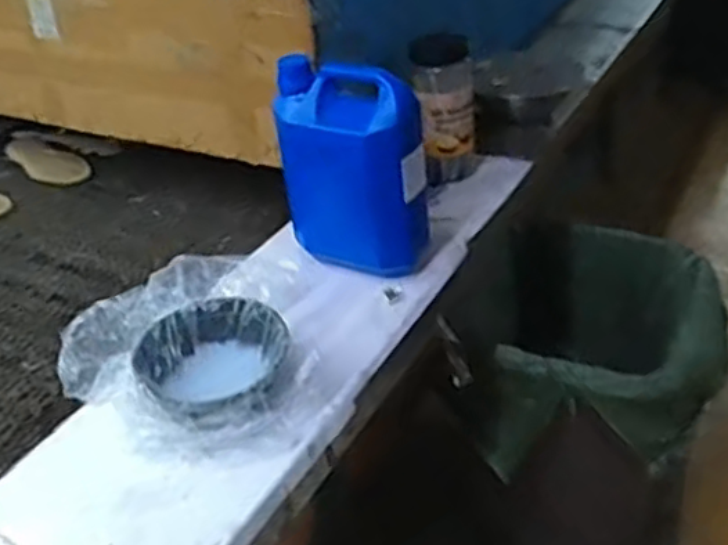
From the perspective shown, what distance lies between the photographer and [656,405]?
1278mm

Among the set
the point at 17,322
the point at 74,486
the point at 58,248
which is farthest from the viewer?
the point at 58,248

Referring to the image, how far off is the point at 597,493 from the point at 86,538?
0.991 m

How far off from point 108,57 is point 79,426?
0.640 m

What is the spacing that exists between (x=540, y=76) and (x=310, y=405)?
3.158 feet

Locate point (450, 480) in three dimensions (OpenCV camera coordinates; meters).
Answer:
(0.176, 0.422, 1.689)

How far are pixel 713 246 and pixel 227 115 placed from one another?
1760 millimetres

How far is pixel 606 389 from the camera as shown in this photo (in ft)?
4.081

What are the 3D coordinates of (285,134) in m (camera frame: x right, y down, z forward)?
(-0.098, -0.173, 1.030)

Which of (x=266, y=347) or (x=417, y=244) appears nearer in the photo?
(x=266, y=347)

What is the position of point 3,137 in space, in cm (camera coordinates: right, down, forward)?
(-70.4, -26.4, 161.4)

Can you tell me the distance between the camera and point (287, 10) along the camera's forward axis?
1.053m

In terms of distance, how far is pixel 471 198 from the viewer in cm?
125.1

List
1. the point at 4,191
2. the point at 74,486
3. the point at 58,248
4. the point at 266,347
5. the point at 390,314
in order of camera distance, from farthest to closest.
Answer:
1. the point at 4,191
2. the point at 58,248
3. the point at 390,314
4. the point at 266,347
5. the point at 74,486

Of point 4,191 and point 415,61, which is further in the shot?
point 4,191

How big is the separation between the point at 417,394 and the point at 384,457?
0.247 meters

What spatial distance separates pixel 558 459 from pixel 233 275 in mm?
762

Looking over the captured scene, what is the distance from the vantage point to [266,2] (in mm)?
1065

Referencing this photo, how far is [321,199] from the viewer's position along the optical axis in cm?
105.9

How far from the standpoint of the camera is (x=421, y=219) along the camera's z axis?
1063 mm

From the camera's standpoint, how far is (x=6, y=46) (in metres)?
1.379

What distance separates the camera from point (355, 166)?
100.3cm

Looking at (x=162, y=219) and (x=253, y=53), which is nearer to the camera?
(x=253, y=53)
